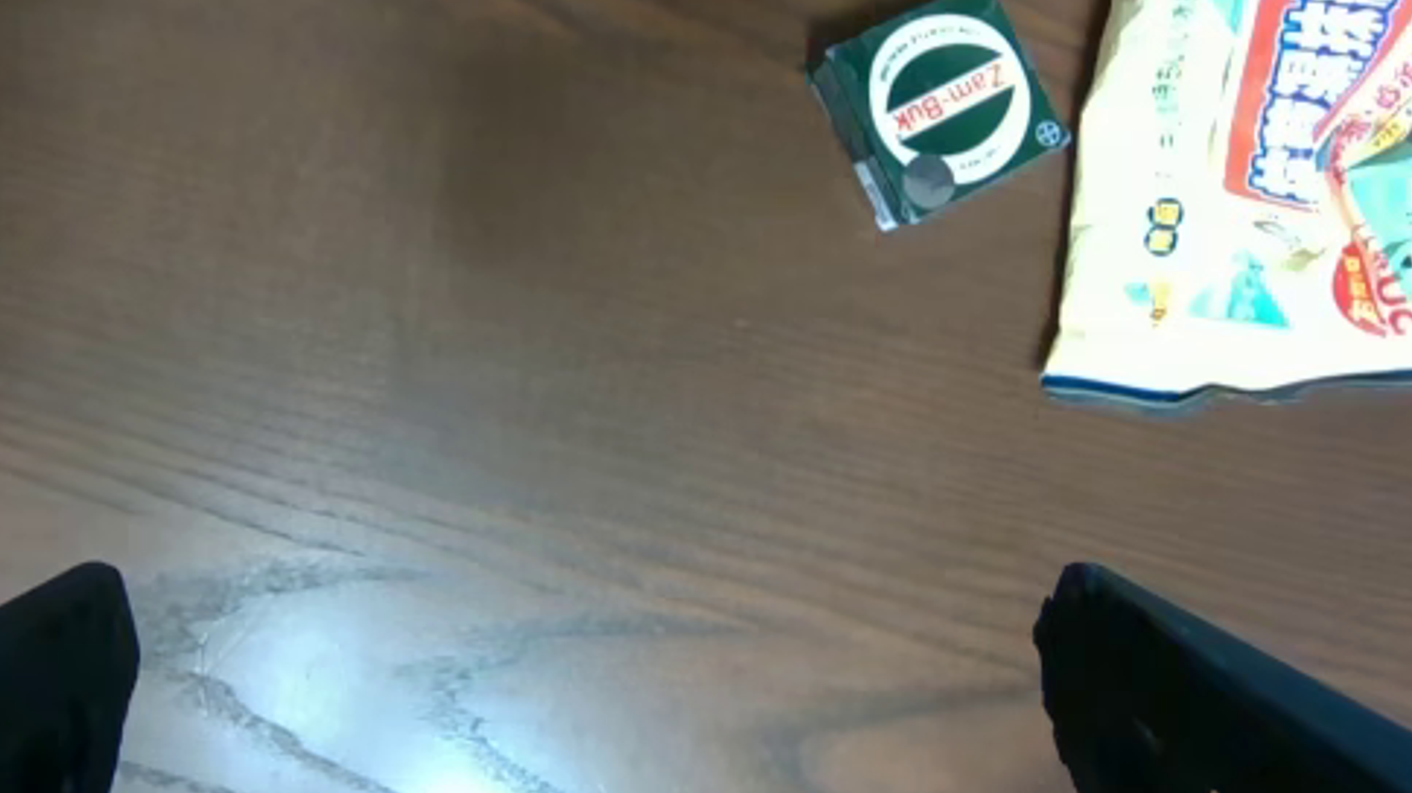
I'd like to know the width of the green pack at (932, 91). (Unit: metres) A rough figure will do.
Around 0.06 m
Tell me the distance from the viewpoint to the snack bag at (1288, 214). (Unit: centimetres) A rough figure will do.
Around 30 cm
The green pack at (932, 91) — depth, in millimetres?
Around 304 mm
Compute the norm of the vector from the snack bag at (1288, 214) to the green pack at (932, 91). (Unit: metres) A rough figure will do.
Around 0.12 m
